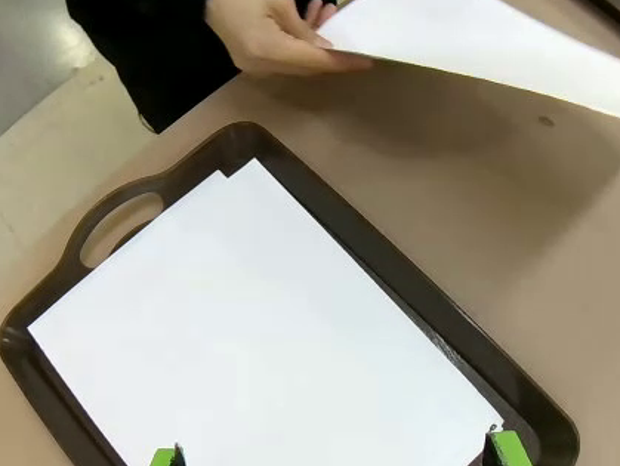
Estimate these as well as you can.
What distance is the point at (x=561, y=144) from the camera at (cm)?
47.5 cm
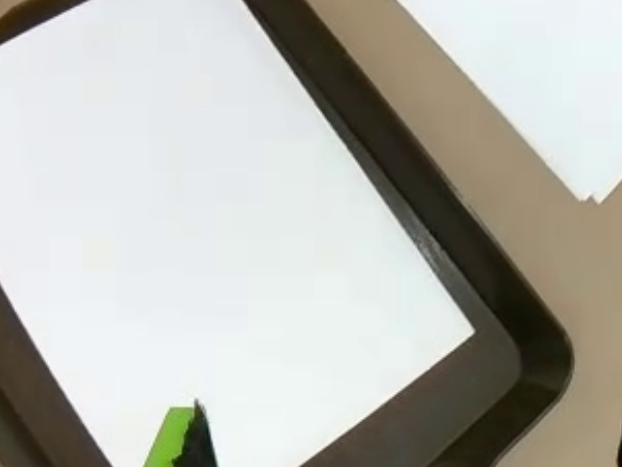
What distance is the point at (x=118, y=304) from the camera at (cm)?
39.9 cm
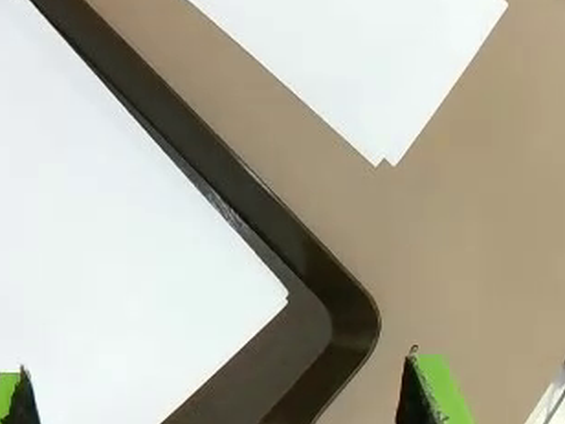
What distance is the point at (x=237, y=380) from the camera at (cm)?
41.4 cm
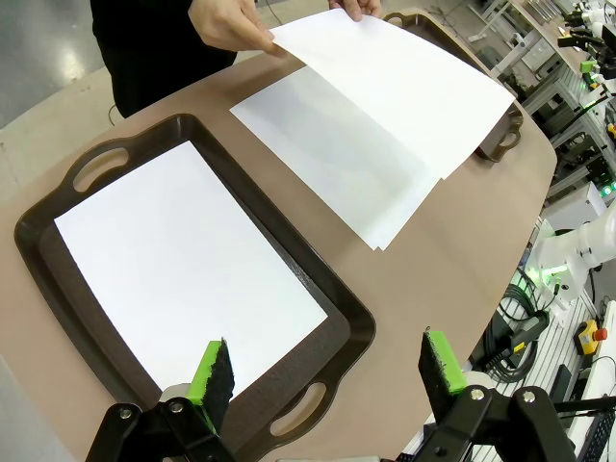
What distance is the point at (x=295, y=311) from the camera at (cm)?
41.9 cm
